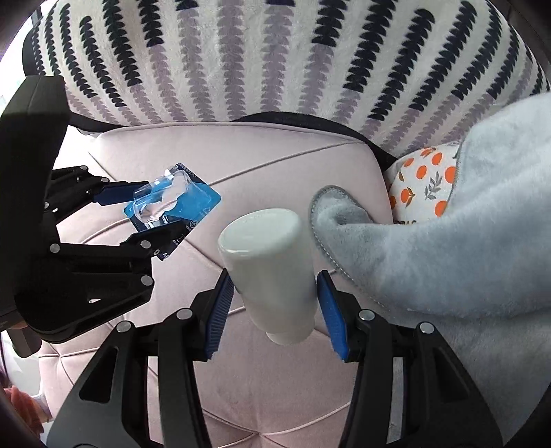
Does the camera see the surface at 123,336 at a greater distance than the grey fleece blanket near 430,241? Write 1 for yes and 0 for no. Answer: 0
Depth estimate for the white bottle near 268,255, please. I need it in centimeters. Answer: 9.0 centimeters
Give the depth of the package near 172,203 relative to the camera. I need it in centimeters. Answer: 17.3 centimeters
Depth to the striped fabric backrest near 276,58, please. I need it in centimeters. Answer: 18.0 centimeters
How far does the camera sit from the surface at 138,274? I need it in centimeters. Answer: 9.5 centimeters
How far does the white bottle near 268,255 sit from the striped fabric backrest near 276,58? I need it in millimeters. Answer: 210 millimeters
